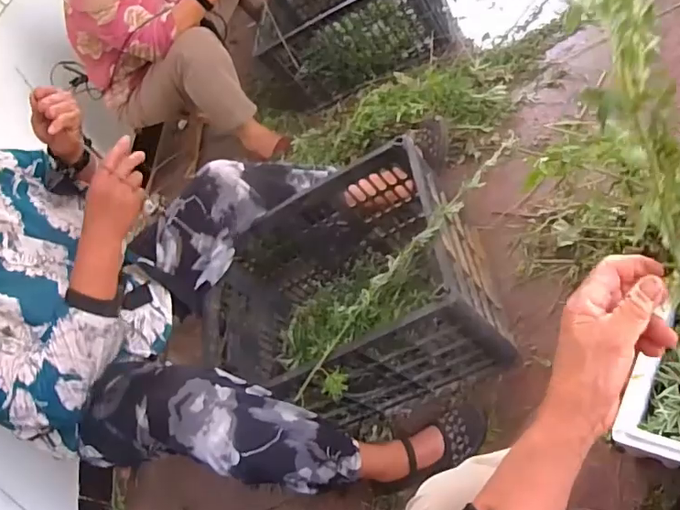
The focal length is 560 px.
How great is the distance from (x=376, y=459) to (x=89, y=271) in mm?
507

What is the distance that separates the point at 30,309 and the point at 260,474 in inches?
15.57

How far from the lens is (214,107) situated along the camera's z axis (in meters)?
1.401

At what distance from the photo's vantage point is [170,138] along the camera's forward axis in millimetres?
2082

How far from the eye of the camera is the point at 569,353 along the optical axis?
1.133ft

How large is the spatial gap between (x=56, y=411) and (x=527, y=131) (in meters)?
1.037

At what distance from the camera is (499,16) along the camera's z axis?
1.383 metres

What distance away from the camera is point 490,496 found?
0.346 meters

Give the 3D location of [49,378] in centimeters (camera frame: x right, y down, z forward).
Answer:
(-38.9, 15.0, 65.2)

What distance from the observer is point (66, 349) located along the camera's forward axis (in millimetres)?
662

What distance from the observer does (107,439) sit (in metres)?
0.750

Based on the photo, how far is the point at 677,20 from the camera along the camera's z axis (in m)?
1.051

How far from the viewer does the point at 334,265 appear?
116.4cm

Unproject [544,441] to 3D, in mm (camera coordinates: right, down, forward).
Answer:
(129, 122, 335)

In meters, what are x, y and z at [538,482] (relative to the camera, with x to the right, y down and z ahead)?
(0.124, 0.150, 0.329)

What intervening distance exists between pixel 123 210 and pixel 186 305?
35.4cm

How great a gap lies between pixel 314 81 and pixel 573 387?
52.61 inches
